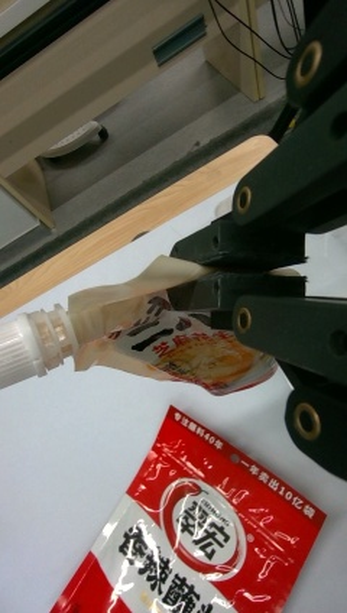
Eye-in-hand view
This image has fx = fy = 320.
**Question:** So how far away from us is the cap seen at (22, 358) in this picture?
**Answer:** 8.3 centimeters

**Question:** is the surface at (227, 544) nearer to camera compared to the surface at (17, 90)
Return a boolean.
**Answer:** True

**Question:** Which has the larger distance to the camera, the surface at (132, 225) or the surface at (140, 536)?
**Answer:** The surface at (132, 225)

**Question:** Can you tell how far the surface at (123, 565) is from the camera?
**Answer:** 27.7 centimeters

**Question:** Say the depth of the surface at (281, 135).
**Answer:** 122.4 centimeters

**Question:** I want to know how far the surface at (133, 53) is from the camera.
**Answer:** 113.0 centimeters

